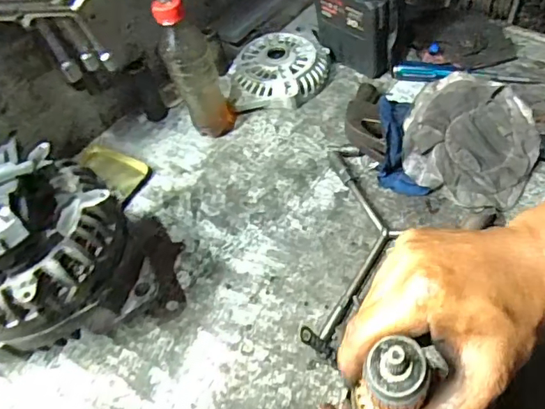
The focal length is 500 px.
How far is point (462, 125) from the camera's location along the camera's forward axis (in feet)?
1.808

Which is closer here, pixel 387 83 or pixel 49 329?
pixel 49 329

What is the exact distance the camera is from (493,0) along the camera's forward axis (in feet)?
4.631

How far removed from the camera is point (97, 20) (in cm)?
64.7

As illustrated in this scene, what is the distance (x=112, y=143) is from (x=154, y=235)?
176mm

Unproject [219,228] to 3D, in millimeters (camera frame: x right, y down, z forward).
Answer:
(-54, 25, 603)

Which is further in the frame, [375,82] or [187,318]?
[375,82]

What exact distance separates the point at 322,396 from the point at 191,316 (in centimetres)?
15.7

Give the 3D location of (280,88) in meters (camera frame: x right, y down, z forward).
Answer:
(0.016, -0.159, 0.678)

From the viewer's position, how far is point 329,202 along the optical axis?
0.591 meters

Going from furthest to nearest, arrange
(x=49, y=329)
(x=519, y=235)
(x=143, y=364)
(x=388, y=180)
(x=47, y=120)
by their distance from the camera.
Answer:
(x=47, y=120) → (x=388, y=180) → (x=143, y=364) → (x=49, y=329) → (x=519, y=235)

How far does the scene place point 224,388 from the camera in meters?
0.499

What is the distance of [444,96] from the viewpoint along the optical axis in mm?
575

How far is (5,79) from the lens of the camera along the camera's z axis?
599 millimetres

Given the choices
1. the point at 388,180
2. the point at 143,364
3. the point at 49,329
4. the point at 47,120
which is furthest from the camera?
the point at 47,120

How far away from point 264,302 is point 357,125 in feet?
0.782

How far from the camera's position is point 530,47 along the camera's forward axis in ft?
2.239

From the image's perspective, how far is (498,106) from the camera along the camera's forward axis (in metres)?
0.536

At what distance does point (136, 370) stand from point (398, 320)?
1.113 feet

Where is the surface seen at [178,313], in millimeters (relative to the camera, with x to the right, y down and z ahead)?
(-87, 107, 554)

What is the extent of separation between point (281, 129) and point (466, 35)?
316mm

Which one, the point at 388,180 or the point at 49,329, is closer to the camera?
the point at 49,329

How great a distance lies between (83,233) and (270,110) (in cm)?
32.3
